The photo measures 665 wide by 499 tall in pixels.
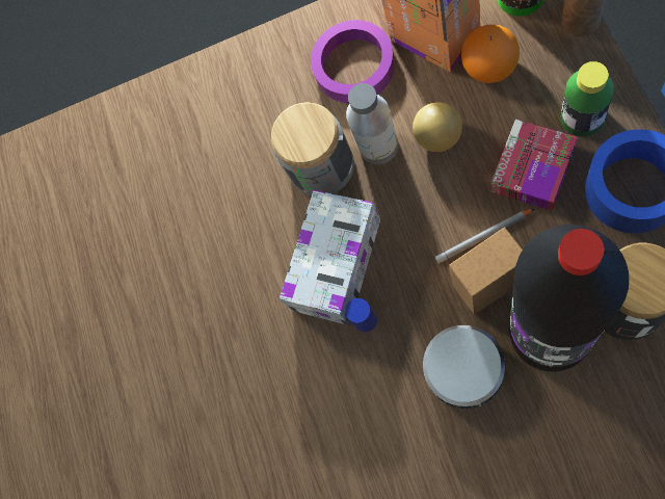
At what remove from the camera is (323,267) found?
0.84 meters

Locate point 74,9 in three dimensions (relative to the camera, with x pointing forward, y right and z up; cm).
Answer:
(208.6, -68.8, 63.8)

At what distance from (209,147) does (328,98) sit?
16.2cm

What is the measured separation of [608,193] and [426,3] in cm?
28.0

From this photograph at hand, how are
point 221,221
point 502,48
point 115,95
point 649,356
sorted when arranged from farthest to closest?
point 115,95 → point 221,221 → point 502,48 → point 649,356

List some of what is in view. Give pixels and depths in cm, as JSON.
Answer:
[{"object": "box", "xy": [486, 270], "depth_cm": 77.9}, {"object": "bottle", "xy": [371, 125], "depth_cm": 84.0}, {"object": "can", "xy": [463, 366], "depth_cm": 81.1}]

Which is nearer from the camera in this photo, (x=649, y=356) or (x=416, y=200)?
(x=649, y=356)

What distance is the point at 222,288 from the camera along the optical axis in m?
0.93

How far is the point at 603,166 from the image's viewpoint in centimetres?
82.9

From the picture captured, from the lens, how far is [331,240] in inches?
33.52

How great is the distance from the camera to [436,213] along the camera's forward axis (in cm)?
90.0

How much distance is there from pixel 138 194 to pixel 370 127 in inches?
12.77

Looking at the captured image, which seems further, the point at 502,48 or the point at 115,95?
the point at 115,95

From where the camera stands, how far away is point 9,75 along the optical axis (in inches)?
81.30

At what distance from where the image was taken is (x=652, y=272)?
28.51 inches

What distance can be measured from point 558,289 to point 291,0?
1552 millimetres

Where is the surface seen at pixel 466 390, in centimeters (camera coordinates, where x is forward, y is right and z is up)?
(80.3, 13.8, -14.5)

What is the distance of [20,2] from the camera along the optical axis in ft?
6.98
